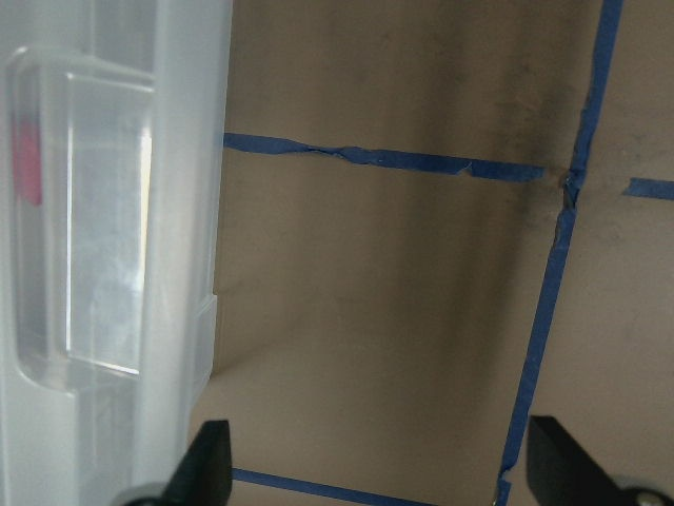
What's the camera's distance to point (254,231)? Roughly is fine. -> Depth: 12 inches.
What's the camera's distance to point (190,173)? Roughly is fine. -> Depth: 9 inches.
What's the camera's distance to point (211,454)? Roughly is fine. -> Depth: 5 inches.
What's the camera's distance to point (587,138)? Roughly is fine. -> Depth: 11 inches.
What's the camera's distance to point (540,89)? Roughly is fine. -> Depth: 11 inches.
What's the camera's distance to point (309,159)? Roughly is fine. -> Depth: 12 inches.
